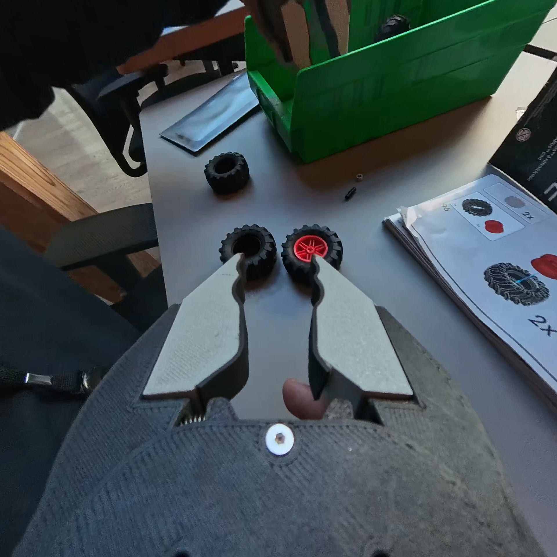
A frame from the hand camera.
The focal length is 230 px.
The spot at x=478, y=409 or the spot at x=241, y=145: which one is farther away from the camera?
the spot at x=241, y=145
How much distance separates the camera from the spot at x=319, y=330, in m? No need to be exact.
0.08 m
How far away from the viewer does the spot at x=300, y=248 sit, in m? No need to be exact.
0.22 m
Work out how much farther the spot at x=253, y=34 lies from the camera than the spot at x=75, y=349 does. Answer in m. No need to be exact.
0.11 m
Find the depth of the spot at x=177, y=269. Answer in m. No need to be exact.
0.26 m
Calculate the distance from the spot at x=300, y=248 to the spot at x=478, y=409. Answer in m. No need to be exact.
0.17 m
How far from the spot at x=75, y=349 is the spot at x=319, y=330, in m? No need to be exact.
0.25 m
